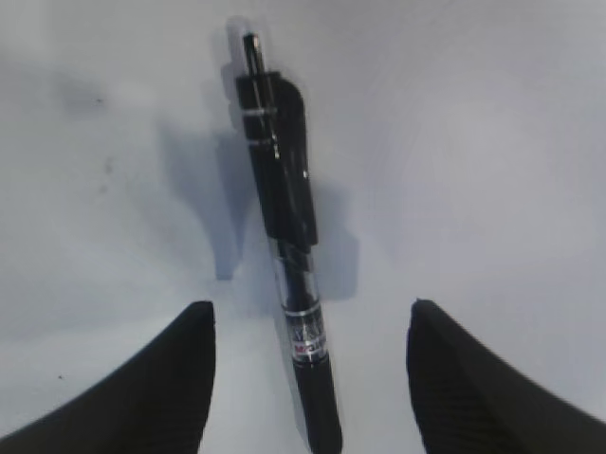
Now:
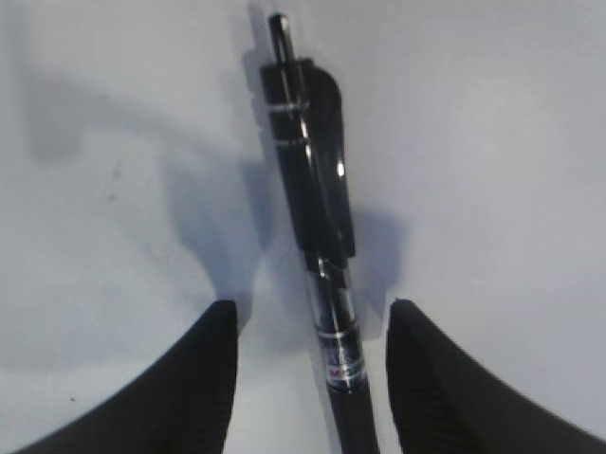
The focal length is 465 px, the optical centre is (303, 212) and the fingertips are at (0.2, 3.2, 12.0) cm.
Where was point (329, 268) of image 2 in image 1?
[294, 253]
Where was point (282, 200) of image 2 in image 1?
[254, 195]
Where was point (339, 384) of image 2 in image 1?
[303, 359]
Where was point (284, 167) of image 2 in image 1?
[255, 164]
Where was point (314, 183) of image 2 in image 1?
[281, 179]
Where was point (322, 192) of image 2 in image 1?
[288, 188]
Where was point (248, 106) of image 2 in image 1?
[225, 111]
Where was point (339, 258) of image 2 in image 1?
[303, 245]
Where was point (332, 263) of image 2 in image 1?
[297, 249]
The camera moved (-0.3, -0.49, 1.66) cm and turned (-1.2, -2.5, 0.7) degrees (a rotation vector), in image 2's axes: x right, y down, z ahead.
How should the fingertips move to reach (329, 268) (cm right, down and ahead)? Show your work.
Same point in image 1: (294, 253)
Lens distortion: small
Without the rotation = (294, 253) rotated by (1.2, 2.5, -0.7) degrees = (315, 243)
Shift in y = 243 − 268 = -25 px
Pixels from centre = 243 − 212 = 31 px
Depth = (focal length × move down − pixels from centre × move ahead) ÷ shift = (465 × (-0.49) − 31 × 1.66) ÷ (-25) = (-227.85 − 51.46) ÷ (-25) = -279.31 ÷ (-25) = 11.2 cm
Right of the camera = (x − centre x) × depth ÷ focal length = (329 − 303) × 11.2 ÷ 465 = 0.6 cm
Down from the camera = (y − centre y) × depth ÷ focal length = (268 − 212) × 11.2 ÷ 465 = 1.3 cm
From the fingertips = (right, down, depth) − fingertips = (0.6, 1.3, 11.2) − (0.2, 3.2, 12.0) = (0.4, -1.9, -0.8) cm
If I closed now, would that point be between the fingertips? no
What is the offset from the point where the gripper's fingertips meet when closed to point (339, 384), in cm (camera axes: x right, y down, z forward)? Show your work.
Same point in image 1: (303, 359)
Lens distortion: small
Without the rotation = (303, 359) rotated by (1.2, 2.5, -0.7) degrees = (325, 348)
Shift in y = 348 − 384 = -36 px
Pixels from centre = 348 − 212 = 136 px
Depth = (focal length × move down − pixels from centre × move ahead) ÷ shift = (465 × (-0.49) − 136 × 1.66) ÷ (-36) = (-227.85 − 225.76) ÷ (-36) = -453.61 ÷ (-36) = 12.6 cm
Right of the camera = (x − centre x) × depth ÷ focal length = (339 − 303) × 12.6 ÷ 465 = 1.0 cm
Down from the camera = (y − centre y) × depth ÷ focal length = (384 − 212) × 12.6 ÷ 465 = 4.7 cm
From the fingertips = (right, down, depth) − fingertips = (1.0, 4.7, 12.6) − (0.2, 3.2, 12.0) = (0.8, 1.5, 0.6) cm
If I closed now, would that point be between the fingertips? maybe
